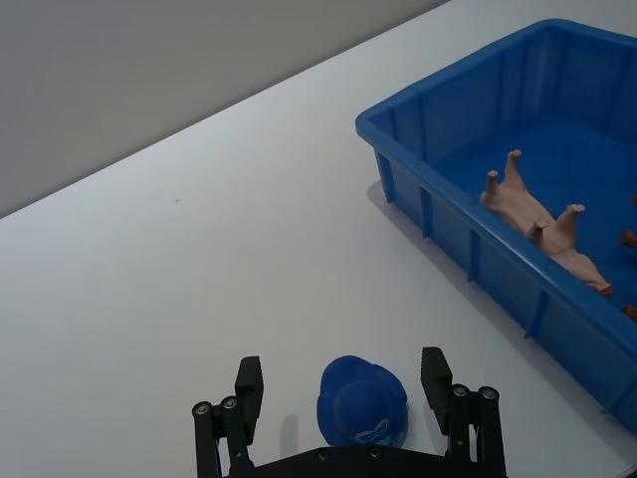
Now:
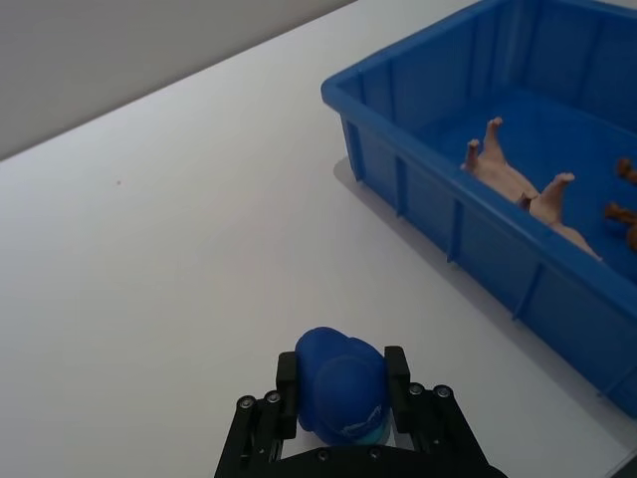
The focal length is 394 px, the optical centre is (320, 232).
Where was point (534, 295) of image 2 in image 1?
[543, 316]
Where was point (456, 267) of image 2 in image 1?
[476, 286]
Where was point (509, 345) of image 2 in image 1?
[521, 361]
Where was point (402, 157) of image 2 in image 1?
[425, 188]
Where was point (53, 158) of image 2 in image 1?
[120, 176]
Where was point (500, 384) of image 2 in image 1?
[510, 396]
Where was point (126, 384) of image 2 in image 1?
[182, 378]
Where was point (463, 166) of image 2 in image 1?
[483, 195]
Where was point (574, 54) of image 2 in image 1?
[600, 85]
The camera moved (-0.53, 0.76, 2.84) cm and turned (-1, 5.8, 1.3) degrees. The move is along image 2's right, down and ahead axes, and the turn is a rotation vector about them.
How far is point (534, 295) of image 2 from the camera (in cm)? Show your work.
Same point in image 1: (543, 316)
Lens distortion: small
With the camera's turn undone = (543, 316) rotated by (1, -5.8, -1.3) degrees = (494, 300)
Shift in x = 494 - 534 = -40 px
Pixels from centre = 494 - 320 = 174 px
Depth = (focal length * move right - pixels from centre * move ahead) / shift = (394 * (-0.53) - 174 * 2.84) / (-40) = (-208.82 - 494.16) / (-40) = -702.98 / (-40) = 17.6 cm
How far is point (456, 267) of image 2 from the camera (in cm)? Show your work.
Same point in image 1: (476, 286)
Lens distortion: small
With the camera's turn undone = (476, 286) rotated by (1, -5.8, -1.3) degrees = (432, 274)
Shift in x = 432 - 456 = -24 px
Pixels from centre = 432 - 320 = 112 px
Depth = (focal length * move right - pixels from centre * move ahead) / shift = (394 * (-0.53) - 112 * 2.84) / (-24) = (-208.82 - 318.08) / (-24) = -526.9 / (-24) = 22.0 cm
